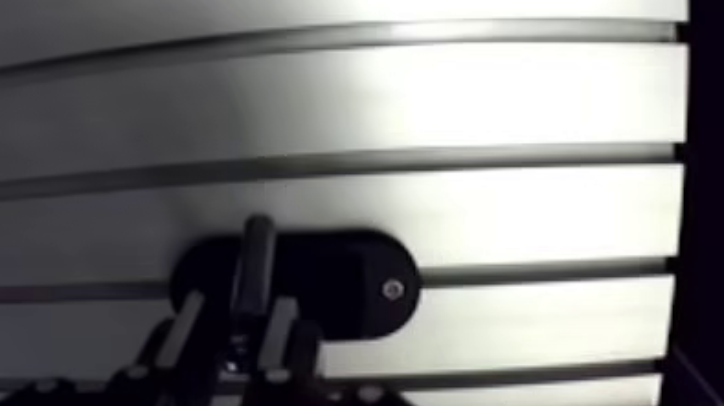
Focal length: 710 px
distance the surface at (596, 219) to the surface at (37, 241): 24.2 centimetres
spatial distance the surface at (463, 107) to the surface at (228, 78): 9.2 centimetres
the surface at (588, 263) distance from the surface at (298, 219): 12.5 centimetres
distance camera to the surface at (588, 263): 29.3 centimetres
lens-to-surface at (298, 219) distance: 28.5 centimetres
